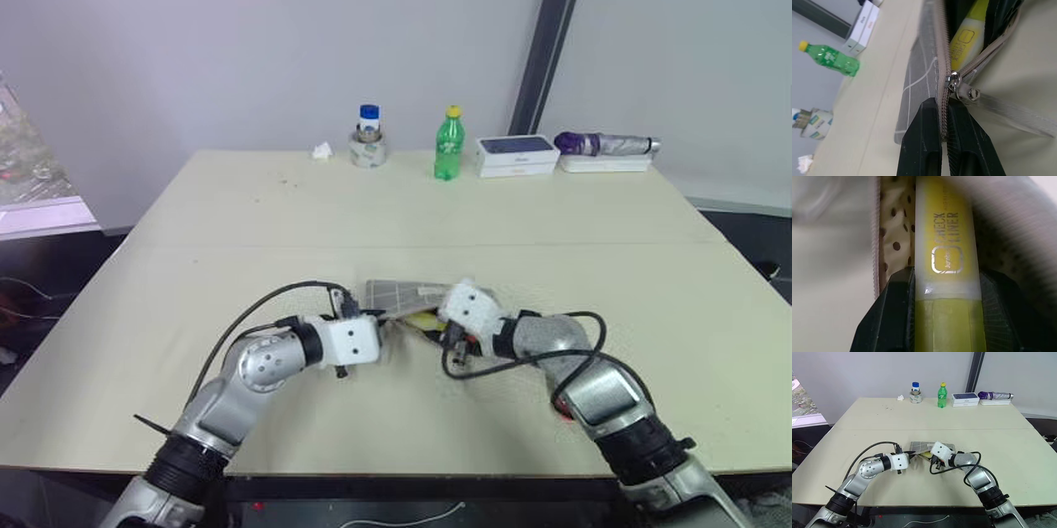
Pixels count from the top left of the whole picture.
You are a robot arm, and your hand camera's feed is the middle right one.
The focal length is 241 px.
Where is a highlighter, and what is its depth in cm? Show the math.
Pixel: (942, 295)
Edge pixels: (916, 284), (980, 284)
Span in pixels = 980 - 916 = 64 px
Actual span ~ 2.3 cm
Depth = focal length * actual span / span in pixels = 241 * 2.3 / 64 = 8.7 cm
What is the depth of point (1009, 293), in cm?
7.4
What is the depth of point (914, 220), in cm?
10.3
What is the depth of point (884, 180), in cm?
10.0
